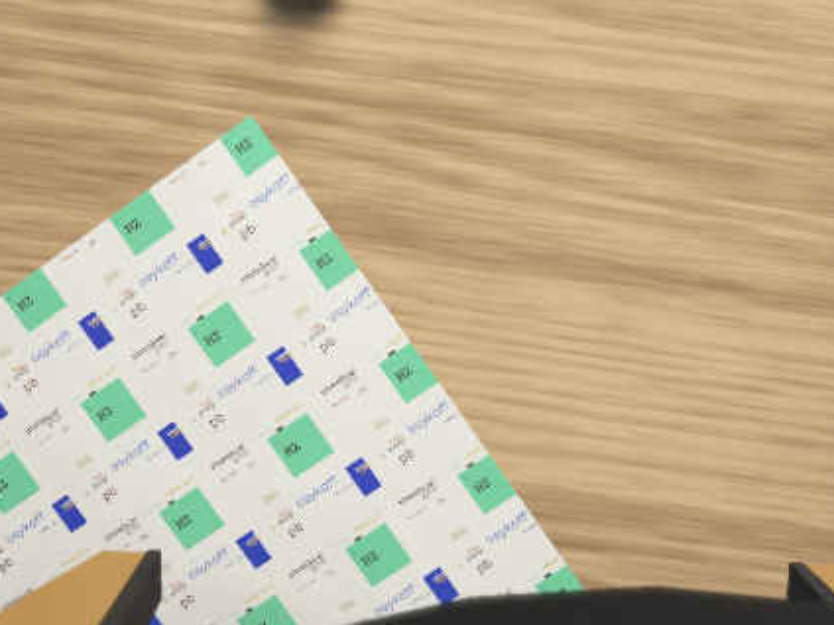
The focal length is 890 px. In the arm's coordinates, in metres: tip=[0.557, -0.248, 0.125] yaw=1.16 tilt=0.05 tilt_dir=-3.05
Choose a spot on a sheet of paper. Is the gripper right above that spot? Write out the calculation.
Sheet of paper: at (193, 433)
Going straight down, the gripper lands at: (438, 313)
Gap right in the picture ≈ -0.091 m
Gap up in the picture ≈ -0.046 m
Picture right, in the arm's axes = (cos(yaw), sin(yaw)) = (cos(1.16), sin(1.16)) = (0.399, 0.917)
Picture up, in the arm's axes = (-sin(yaw), cos(yaw)) = (-0.917, 0.399)
Move = gap right · picture right + gap up · picture up = -0.091 · (0.399, 0.917) + (-0.046) · (-0.917, 0.399) = (0.006, -0.102) m
Goal = tip + move = (0.557, -0.248) + (0.006, -0.102) = (0.563, -0.350) m
Distance to move = √(0.006² + (-0.102)²) = 0.102 m
Lined up (within 0.02 m)? 0.102 ≥ 0.02, so no
